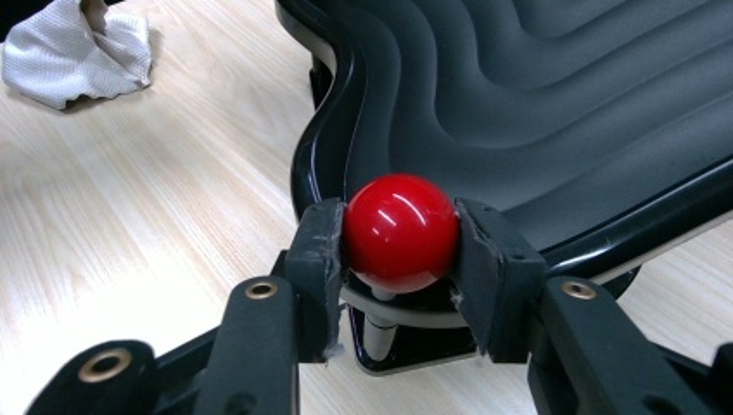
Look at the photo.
What distance separates the crumpled white cloth located at (78, 47) from the camera?
1. 563 millimeters 2. 122 millimeters 3. 203 millimeters 4. 338 millimeters
4.
What distance separates the point at (355, 128) from the camera?
1. 171 millimeters 2. 51 millimeters 3. 313 millimeters 4. 94 millimeters
1.
What distance separates the point at (33, 89) from the camera?
1. 101 millimeters 2. 604 millimeters 3. 333 millimeters 4. 184 millimeters
3.
What distance separates the point at (133, 30) from the camera?
1. 388 millimeters 2. 37 millimeters 3. 178 millimeters 4. 81 millimeters
1.
What distance separates the point at (95, 308) from the camera?
1. 228 millimeters 2. 402 millimeters
1.
